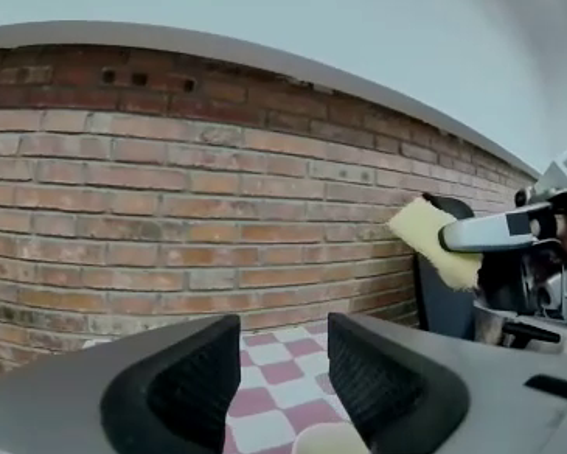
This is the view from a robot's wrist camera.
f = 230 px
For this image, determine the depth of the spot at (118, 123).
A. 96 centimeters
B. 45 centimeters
B
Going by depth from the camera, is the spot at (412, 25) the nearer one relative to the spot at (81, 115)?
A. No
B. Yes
A
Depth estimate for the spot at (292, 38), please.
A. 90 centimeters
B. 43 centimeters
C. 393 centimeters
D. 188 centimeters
B
